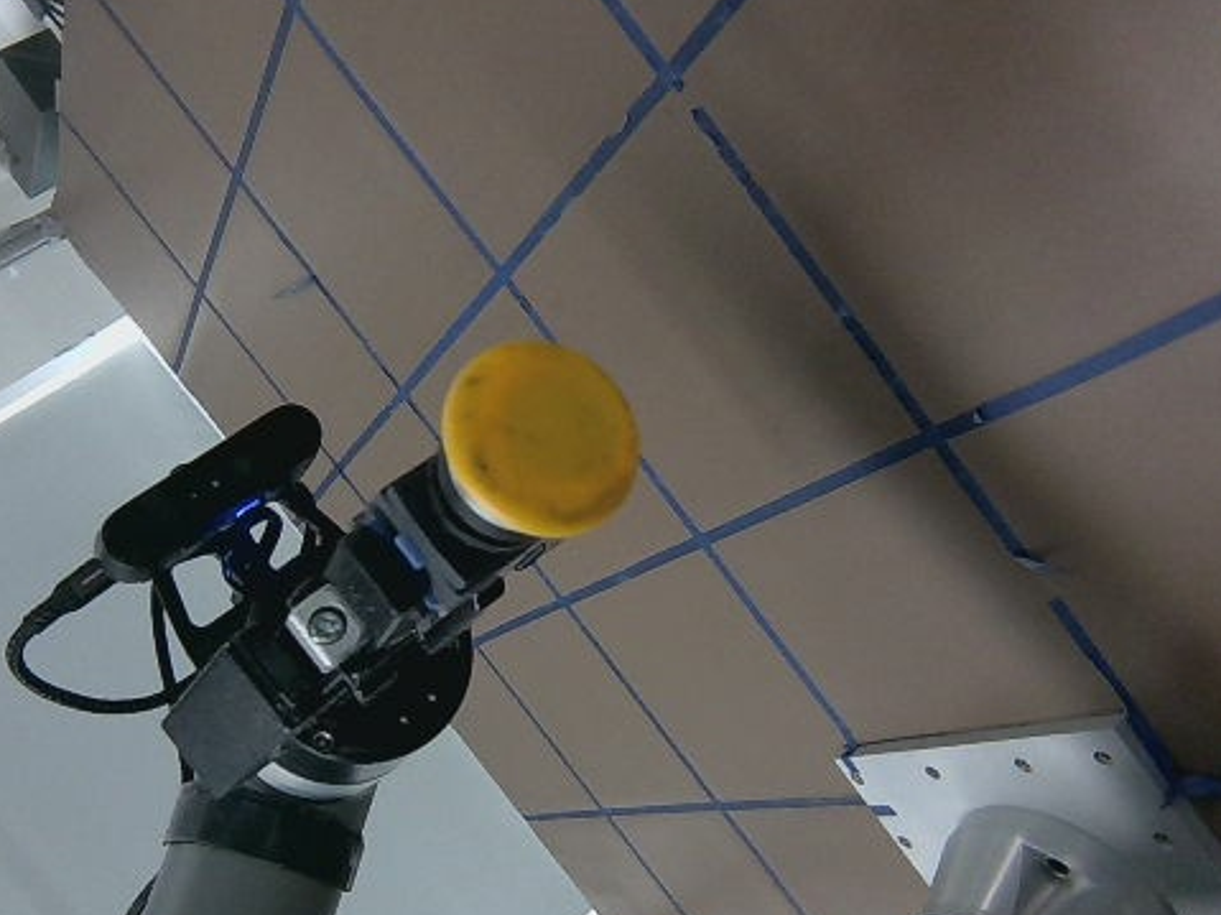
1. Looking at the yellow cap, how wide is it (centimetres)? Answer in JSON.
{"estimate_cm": 3.7}
